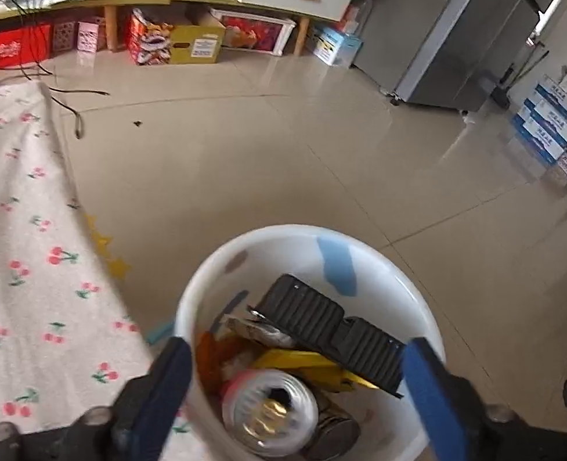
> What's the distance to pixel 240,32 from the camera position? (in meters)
About 1.149 meters from the camera.
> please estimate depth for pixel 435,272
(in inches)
Roughly 31.1 inches.
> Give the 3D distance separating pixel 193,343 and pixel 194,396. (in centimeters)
About 3.3 centimeters, straight-line.
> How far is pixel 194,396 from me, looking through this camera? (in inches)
About 6.4 inches.
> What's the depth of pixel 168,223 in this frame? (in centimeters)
Somewhere near 61.3 centimeters.
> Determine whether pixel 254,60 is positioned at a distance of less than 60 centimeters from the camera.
no
